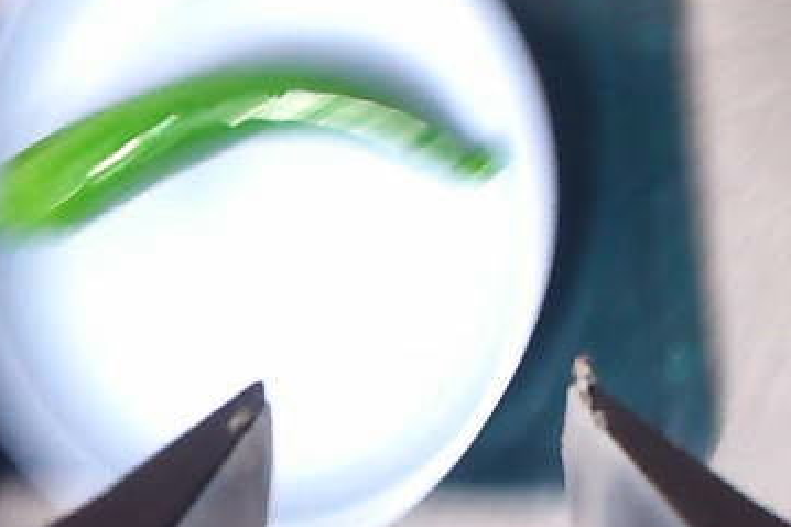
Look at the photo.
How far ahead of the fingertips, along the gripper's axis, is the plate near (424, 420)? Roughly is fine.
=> ~5 in.
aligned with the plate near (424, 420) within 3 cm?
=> No.
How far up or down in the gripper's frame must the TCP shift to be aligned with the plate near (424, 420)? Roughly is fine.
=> 3 in down.
